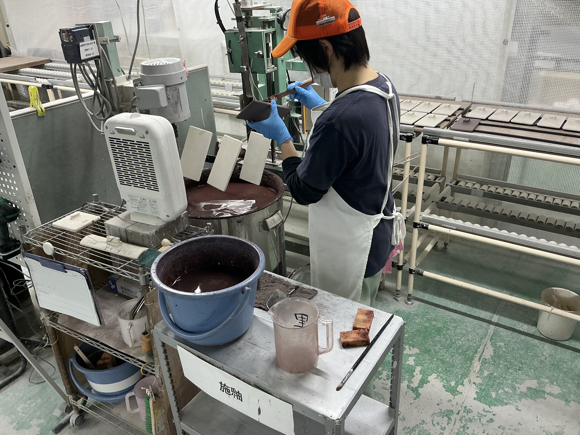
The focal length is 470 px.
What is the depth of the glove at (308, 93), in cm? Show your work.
Edges: (288, 85), (325, 103)
True span ≈ 13.5 cm
Span in the image = √((325 − 288)² + (103 − 85)²) = 41 px
Depth = focal length × true span / span in the image = 470 × 13.5 / 41 = 154.8 cm
